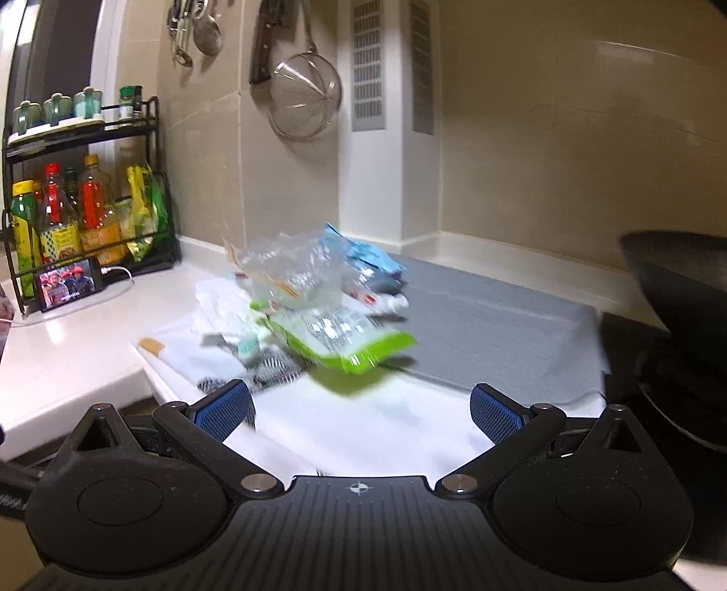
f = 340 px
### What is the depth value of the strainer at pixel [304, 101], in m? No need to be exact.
0.50 meters

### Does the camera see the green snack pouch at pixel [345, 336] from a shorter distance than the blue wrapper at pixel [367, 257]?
yep

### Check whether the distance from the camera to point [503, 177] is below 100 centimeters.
yep

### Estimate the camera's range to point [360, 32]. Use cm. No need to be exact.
51 centimeters

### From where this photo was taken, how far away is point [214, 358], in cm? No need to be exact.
32 centimeters

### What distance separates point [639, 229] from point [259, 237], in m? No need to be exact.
0.69 meters

